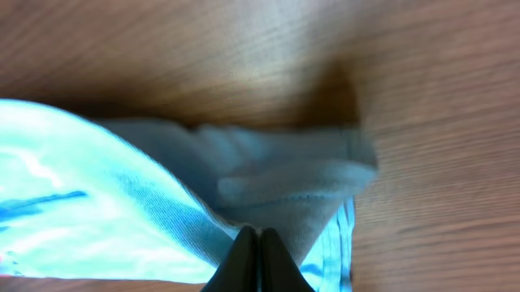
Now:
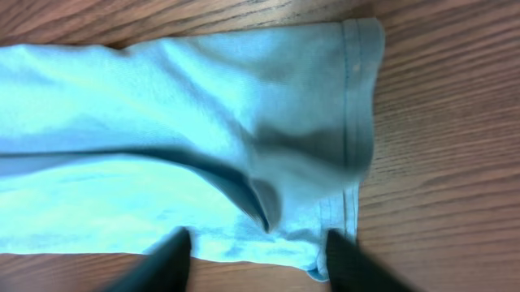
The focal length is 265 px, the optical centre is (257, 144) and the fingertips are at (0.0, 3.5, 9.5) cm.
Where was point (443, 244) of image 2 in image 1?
[416, 279]
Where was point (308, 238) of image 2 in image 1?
[314, 271]
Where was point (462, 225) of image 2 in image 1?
[429, 264]
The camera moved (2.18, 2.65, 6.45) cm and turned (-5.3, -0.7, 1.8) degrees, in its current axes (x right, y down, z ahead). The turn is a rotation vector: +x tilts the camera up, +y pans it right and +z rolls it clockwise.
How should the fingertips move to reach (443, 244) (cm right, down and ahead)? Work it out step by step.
In image 1: (416, 279)
Lens distortion: small
Without the rotation = (416, 279) rotated by (5.3, 0.7, -1.8) degrees = (418, 245)
Parallax in x = 418 − 443 = -25 px
Pixels from centre = 418 − 257 = 161 px
Depth = (focal length × move right − pixels from centre × move ahead) ÷ parallax = (265 × 2.18 − 161 × 6.45) ÷ (-25) = (577.7 − 1038.45) ÷ (-25) = -460.75 ÷ (-25) = 18.4 cm
Right of the camera ≈ 13.1 cm
Down from the camera ≈ 7.1 cm
From the fingertips = (right, down, depth) − fingertips = (13.1, 7.1, 18.4) − (0.0, 3.5, 9.5) = (13.1, 3.6, 8.9) cm
Would the fingertips close on that exact spot? no
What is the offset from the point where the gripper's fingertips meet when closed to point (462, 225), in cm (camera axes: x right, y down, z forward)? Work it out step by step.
In image 1: (429, 264)
Lens distortion: small
Without the rotation = (429, 264) rotated by (5.3, 0.7, -1.8) degrees = (431, 231)
Parallax in x = 431 − 462 = -31 px
Pixels from centre = 431 − 257 = 174 px
Depth = (focal length × move right − pixels from centre × move ahead) ÷ parallax = (265 × 2.18 − 174 × 6.45) ÷ (-31) = (577.7 − 1122.3) ÷ (-31) = -544.6 ÷ (-31) = 17.6 cm
Right of the camera ≈ 13.9 cm
Down from the camera ≈ 5.4 cm
From the fingertips = (right, down, depth) − fingertips = (13.9, 5.4, 17.6) − (0.0, 3.5, 9.5) = (13.9, 1.9, 8.1) cm
Would the fingertips close on that exact spot? no
